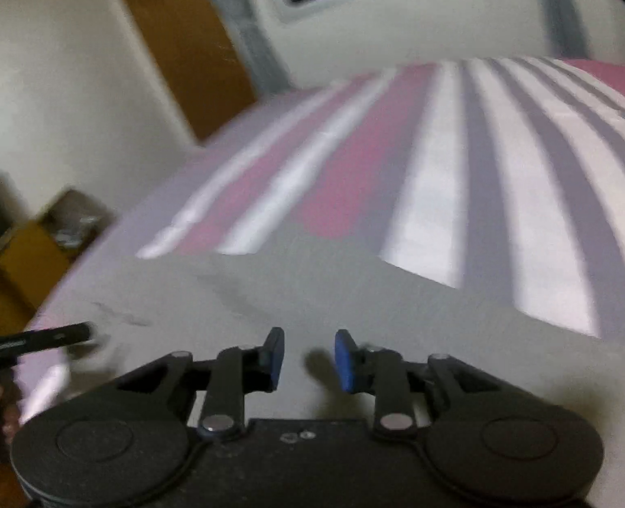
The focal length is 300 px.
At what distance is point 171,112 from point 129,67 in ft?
1.924

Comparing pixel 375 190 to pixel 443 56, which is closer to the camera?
pixel 375 190

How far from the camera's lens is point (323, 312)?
0.189 m

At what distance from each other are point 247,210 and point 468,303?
0.991 ft

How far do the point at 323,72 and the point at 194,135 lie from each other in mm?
1270

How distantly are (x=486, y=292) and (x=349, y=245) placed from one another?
11.4 cm

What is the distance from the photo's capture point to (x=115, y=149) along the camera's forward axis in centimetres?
179.0

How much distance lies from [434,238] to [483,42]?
1.750m

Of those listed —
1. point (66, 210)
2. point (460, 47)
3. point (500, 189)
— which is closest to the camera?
point (500, 189)

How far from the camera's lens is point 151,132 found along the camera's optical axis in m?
2.047

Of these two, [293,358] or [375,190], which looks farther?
[375,190]

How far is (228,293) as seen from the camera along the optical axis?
0.768 feet

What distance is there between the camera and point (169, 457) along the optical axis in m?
0.041

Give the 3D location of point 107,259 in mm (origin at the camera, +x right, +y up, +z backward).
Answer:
(-402, -5, -491)

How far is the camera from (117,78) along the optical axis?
5.527 ft

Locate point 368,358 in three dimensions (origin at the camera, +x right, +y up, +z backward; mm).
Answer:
(19, -35, -96)

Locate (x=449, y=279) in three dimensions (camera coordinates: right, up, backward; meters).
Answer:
(0.091, -0.016, -0.184)

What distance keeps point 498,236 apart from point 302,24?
1.946 meters

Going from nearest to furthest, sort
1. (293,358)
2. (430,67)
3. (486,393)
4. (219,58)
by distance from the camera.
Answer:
(486,393) < (293,358) < (430,67) < (219,58)

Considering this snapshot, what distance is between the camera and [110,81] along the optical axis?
64.49 inches

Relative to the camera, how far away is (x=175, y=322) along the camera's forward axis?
0.747 ft

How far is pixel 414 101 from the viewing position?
0.524 metres

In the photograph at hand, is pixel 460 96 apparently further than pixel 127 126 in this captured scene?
No
